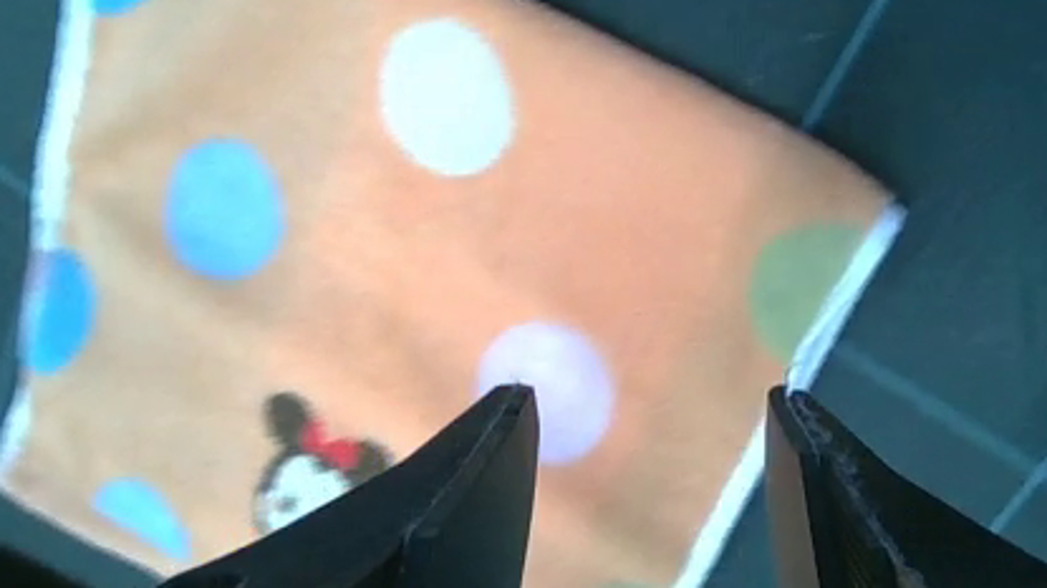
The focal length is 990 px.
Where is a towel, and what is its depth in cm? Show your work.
Position in the image: (354, 190)
Edge pixels: (45, 130), (738, 514)
Span in pixels = sqrt((738 - 45)**2 + (514 - 130)**2) = 792 px
Physical span ~ 26.3 cm
Distance = focal length * physical span / span in pixels = 990 * 26.3 / 792 = 32.9 cm
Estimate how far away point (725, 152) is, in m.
0.27
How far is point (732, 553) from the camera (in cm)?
30.3
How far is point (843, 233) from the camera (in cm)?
26.6
